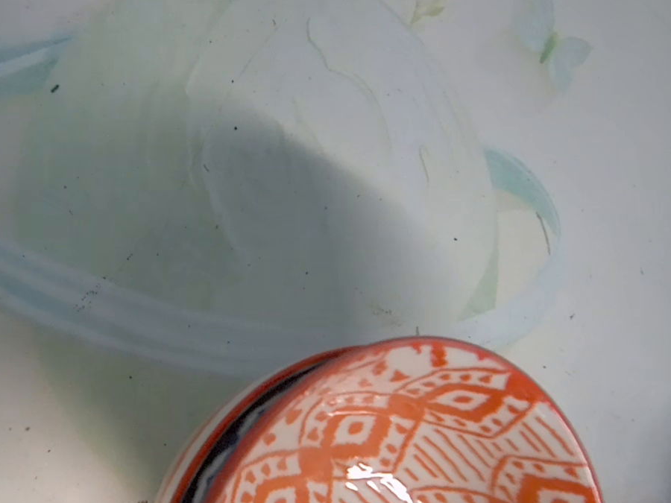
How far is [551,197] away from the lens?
277mm

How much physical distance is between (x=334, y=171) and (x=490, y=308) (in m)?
0.094

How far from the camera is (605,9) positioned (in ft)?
1.032

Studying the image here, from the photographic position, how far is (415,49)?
0.237 meters

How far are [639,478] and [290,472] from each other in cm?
22.4

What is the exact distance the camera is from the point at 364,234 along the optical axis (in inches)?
8.28

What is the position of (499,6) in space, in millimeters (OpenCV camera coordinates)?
(63, -96, 269)

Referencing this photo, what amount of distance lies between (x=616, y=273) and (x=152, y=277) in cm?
23.7

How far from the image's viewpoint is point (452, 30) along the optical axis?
0.250 metres

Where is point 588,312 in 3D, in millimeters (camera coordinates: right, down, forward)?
(112, 31, 286)

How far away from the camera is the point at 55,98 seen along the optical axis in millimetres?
144

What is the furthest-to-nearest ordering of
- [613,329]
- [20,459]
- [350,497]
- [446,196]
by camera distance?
[613,329] > [446,196] > [350,497] > [20,459]

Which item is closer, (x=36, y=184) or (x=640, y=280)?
(x=36, y=184)

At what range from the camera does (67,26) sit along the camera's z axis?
14.9 cm

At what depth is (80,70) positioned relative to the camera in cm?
15.0

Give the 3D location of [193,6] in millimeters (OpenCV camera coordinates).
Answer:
(-50, -78, 177)

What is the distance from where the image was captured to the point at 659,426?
1.019ft

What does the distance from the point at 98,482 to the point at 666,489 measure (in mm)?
295

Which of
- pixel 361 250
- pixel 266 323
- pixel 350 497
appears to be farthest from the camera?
pixel 361 250

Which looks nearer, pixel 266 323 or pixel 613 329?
pixel 266 323

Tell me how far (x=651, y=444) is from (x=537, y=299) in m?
0.106

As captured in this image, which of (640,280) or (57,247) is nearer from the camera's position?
(57,247)

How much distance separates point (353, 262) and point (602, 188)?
151 mm
